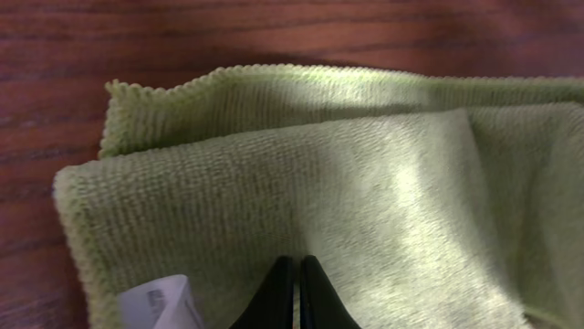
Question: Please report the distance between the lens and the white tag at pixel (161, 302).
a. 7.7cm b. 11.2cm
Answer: a

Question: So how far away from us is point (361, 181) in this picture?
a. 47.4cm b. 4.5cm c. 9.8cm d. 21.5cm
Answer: c

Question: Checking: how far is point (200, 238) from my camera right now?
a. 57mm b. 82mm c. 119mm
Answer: b

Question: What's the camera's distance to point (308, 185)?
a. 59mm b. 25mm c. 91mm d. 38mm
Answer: c

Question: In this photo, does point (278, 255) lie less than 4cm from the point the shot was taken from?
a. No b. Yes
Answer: a

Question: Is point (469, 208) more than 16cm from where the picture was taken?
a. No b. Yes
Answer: a

